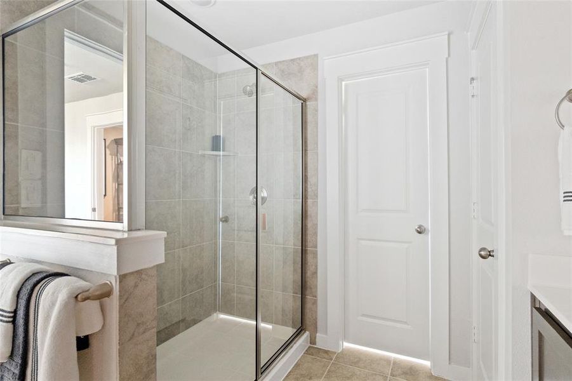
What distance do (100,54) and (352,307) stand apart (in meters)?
2.12

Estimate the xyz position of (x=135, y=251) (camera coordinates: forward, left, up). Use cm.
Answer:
(89, 44, -18)

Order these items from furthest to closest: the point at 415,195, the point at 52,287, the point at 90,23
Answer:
the point at 415,195 > the point at 90,23 > the point at 52,287

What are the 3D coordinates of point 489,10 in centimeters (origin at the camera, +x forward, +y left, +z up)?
(138, -93, 83)

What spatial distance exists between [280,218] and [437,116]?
3.96ft

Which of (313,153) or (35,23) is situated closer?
(35,23)

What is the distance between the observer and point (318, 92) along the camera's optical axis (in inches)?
89.8

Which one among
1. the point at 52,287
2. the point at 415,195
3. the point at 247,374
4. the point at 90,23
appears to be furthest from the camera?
the point at 415,195

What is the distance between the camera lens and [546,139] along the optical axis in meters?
1.09

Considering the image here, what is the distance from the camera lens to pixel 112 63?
100 centimetres

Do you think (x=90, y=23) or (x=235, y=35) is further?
(x=235, y=35)

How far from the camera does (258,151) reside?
1.76 m

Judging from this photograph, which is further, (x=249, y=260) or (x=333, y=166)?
(x=333, y=166)

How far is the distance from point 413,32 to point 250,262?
183cm

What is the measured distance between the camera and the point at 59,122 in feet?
3.85

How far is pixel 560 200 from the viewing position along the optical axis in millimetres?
1028

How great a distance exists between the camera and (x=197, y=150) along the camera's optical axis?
1297mm

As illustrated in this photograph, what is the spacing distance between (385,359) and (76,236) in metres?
2.06

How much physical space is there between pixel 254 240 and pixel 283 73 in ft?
4.58

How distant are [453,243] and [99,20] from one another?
2.12 m

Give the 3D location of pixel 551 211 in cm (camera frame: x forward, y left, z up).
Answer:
(109, -96, -8)

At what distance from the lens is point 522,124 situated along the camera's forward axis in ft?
3.65

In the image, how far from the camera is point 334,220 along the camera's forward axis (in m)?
2.20
